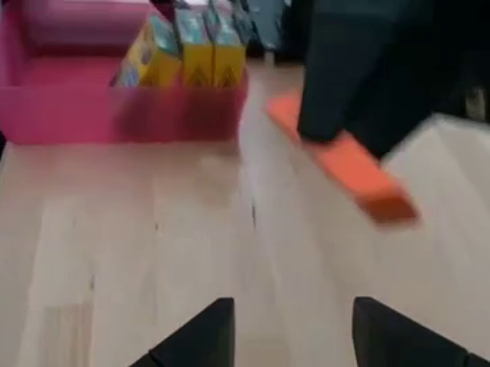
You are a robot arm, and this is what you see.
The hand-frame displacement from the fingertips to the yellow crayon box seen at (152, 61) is 0.109 m to the left, 0.069 m up and 0.345 m forward.
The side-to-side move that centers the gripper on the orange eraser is 0.016 m to the right.
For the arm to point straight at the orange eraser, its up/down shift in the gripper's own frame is 0.032 m up.
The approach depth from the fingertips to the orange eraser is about 0.044 m.
